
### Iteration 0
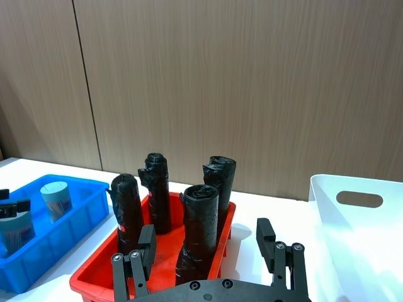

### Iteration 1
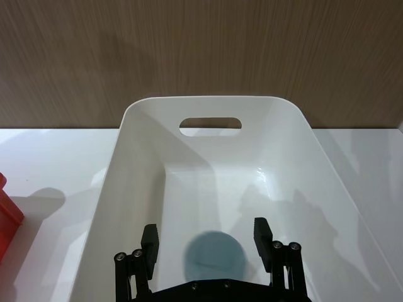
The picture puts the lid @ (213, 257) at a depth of 27.7 centimetres.
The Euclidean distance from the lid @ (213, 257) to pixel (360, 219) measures 15.7 centimetres.
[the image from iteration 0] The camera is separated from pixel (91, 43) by 63.0 centimetres.
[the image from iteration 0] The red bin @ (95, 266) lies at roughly 34.4 centimetres from the camera.
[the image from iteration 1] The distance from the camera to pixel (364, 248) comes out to 17.7 centimetres.
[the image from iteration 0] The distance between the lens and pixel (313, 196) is 41.1 centimetres.
